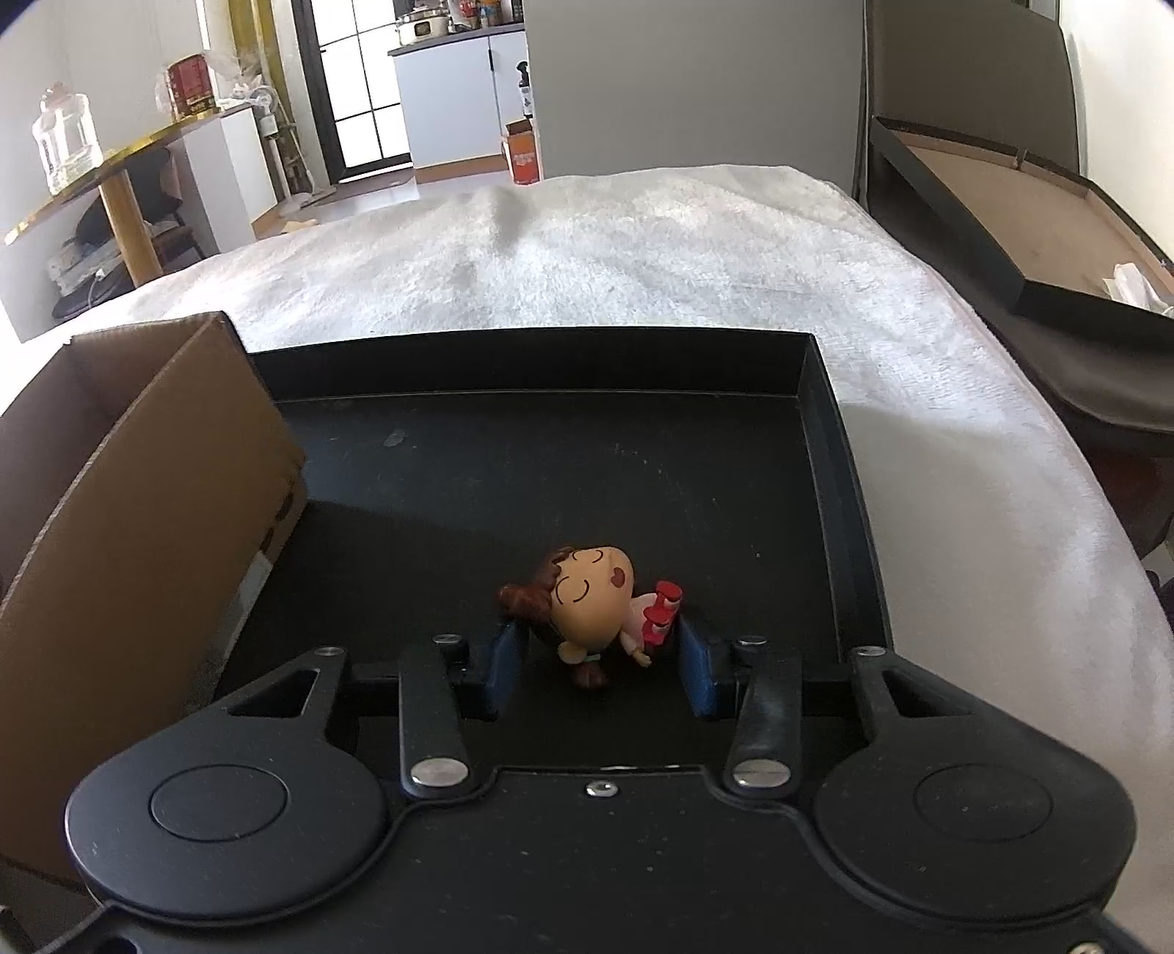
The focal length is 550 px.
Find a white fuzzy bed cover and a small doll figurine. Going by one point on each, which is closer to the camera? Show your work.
White fuzzy bed cover: at (1017, 591), depth ≈ 15.4 cm
Small doll figurine: at (580, 591), depth ≈ 12.4 cm
Comparison: 12.4 < 15.4
Closer to the camera: small doll figurine
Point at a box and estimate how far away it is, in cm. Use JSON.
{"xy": [152, 465], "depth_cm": 12.2}
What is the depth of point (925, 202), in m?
0.419
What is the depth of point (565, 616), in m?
0.123
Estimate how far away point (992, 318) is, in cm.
32.8
